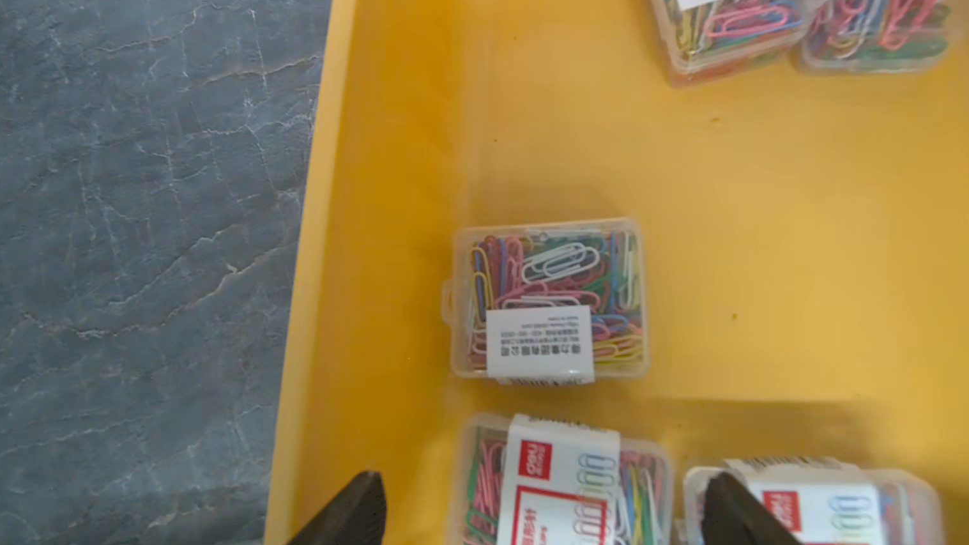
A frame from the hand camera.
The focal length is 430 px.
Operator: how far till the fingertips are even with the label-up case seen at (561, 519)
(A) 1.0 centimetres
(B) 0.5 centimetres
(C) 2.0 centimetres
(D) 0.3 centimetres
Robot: (C) 2.0 centimetres
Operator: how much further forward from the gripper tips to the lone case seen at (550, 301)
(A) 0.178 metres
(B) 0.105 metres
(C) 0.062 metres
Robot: (C) 0.062 metres
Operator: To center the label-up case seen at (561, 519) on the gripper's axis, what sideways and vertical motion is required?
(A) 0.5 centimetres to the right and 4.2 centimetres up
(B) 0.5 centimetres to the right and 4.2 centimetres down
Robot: (B) 0.5 centimetres to the right and 4.2 centimetres down
